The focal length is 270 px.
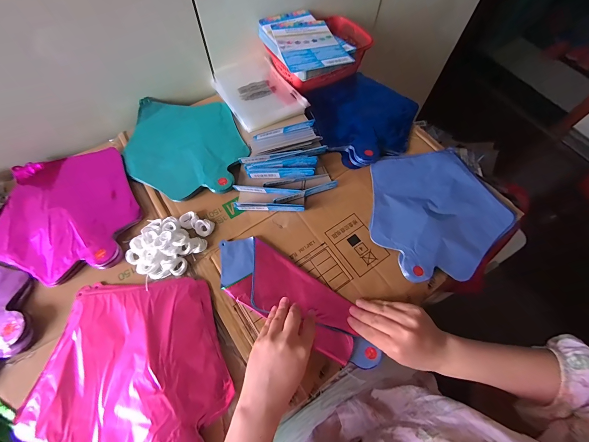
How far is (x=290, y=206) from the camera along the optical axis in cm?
43.7

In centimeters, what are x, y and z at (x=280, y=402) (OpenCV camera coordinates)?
(-1.5, 19.8, 29.3)

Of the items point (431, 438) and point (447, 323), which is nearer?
point (431, 438)

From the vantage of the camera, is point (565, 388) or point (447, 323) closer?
point (565, 388)

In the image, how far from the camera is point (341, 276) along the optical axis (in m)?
0.416

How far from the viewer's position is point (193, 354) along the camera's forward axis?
0.350 meters

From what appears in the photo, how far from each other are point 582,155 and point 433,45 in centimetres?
146.1

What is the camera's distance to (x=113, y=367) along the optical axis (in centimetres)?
34.2

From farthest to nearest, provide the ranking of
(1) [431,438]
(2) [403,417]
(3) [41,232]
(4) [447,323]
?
(4) [447,323]
(3) [41,232]
(2) [403,417]
(1) [431,438]

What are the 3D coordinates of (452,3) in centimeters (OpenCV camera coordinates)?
(56.9, -78.3, 96.7)

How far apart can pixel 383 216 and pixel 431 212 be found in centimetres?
8.5

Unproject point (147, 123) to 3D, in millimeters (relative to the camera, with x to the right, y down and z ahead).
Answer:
(-292, -194, 534)

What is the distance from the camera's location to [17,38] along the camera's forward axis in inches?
17.79

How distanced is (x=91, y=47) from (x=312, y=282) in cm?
62.8

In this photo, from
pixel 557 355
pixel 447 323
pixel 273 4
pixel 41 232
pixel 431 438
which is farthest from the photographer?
pixel 447 323

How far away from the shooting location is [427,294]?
40.9cm

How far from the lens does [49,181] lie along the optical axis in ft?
1.544

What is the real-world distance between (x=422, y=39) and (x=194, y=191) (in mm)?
1185

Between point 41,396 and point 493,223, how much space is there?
70.3 cm

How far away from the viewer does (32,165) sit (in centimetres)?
47.9

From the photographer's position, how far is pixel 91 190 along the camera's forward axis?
1.522 ft

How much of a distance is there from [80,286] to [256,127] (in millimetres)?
389

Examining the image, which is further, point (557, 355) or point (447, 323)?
point (447, 323)
